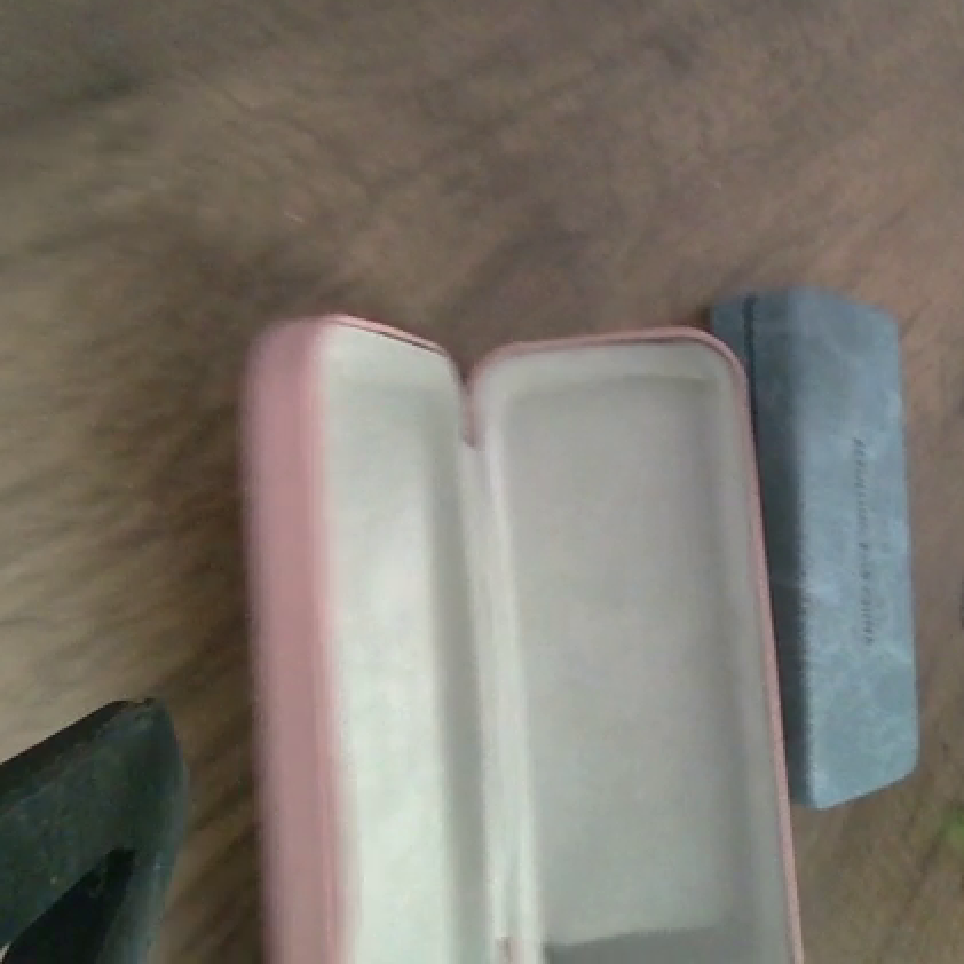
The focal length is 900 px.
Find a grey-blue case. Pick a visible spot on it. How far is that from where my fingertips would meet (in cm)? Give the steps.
Where the fingertips would meet: at (583, 749), depth ≈ 9.5 cm
Grey-blue case: at (832, 530), depth ≈ 28.1 cm
Ahead = object depth − fingertip depth = 28.1 − 9.5 = 18.6 cm
Right of the fingertips ≈ 7.9 cm
Down from the fingertips ≈ -0.1 cm
Straight-line distance = √(ahead² + right² + down²) = √(18.6² + 7.9² + (-0.1)²) = 20.2 cm
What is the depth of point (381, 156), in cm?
22.5
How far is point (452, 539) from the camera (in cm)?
21.6
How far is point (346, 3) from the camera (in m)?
0.22
